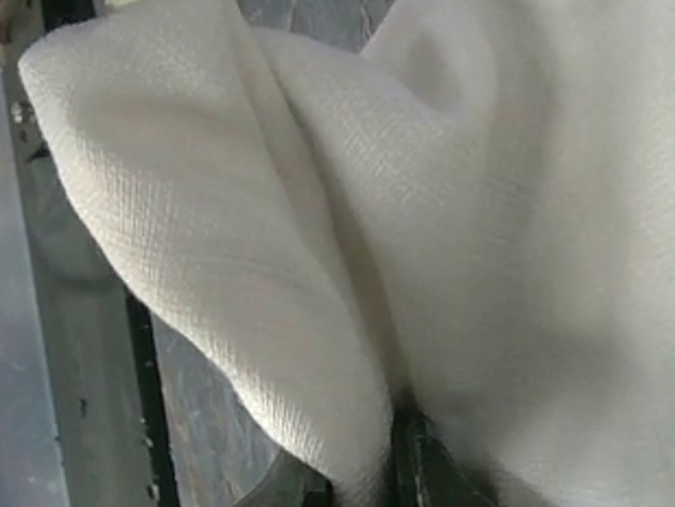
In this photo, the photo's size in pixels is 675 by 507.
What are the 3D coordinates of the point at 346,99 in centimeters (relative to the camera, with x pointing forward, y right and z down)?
(12.1, 0.1, -2.1)

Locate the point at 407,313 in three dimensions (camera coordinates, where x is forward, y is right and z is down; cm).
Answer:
(12.8, 1.1, 0.9)

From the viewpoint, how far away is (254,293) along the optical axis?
0.12 meters

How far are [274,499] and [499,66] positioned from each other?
65 millimetres

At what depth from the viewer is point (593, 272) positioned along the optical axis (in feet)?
0.37

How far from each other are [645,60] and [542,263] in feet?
0.10

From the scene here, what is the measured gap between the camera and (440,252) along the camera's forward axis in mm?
122

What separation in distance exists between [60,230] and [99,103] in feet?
0.80

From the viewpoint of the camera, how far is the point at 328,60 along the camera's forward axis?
125 mm

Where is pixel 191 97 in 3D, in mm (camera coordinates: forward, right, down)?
(116, -19, -20)

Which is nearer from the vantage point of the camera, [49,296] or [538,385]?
[538,385]

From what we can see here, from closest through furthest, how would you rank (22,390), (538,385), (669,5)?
(669,5), (538,385), (22,390)

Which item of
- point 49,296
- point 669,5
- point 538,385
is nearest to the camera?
point 669,5

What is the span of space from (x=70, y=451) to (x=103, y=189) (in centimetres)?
28.8

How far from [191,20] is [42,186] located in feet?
0.85

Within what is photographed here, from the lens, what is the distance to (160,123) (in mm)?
116

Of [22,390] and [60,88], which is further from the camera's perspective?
[22,390]

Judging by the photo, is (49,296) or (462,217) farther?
(49,296)

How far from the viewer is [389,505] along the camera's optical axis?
0.12 metres

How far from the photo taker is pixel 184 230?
116 millimetres

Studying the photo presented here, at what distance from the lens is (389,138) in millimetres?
119

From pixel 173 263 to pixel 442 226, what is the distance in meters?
0.04

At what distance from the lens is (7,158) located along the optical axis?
0.41 metres
